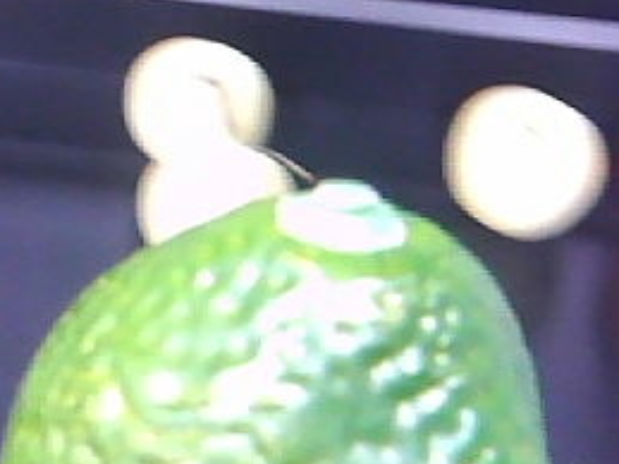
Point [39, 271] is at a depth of 0.665 m.
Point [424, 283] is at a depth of 0.112 m.
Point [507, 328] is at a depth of 0.122 m.
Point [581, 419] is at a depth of 0.622 m.
